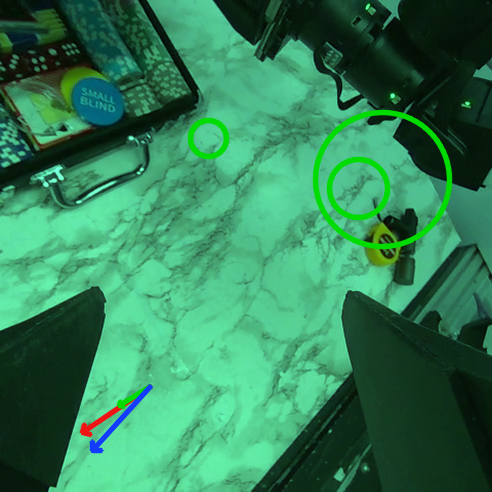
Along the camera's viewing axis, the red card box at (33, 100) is 36.7 centimeters out.
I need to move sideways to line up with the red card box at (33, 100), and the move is 18.4 centimeters to the left.
